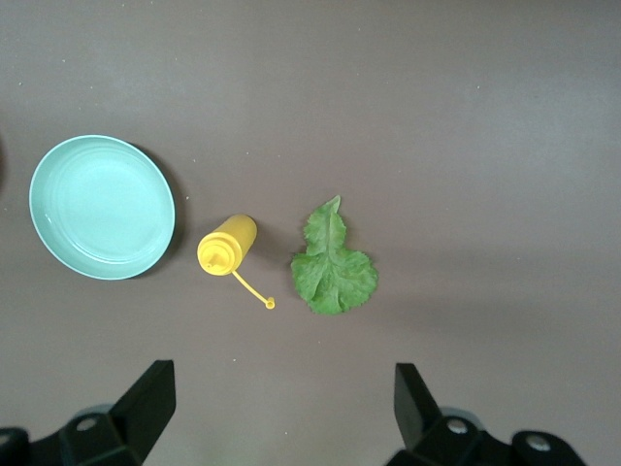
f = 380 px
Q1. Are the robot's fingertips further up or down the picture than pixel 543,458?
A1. Up.

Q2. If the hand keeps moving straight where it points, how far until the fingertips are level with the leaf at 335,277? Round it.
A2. About 37 centimeters.

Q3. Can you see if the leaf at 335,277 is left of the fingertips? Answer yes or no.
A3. No.

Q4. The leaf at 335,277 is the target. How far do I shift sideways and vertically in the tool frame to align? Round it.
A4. 5 centimeters to the right, 4 centimeters down.

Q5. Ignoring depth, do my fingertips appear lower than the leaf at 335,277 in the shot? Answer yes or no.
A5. Yes.

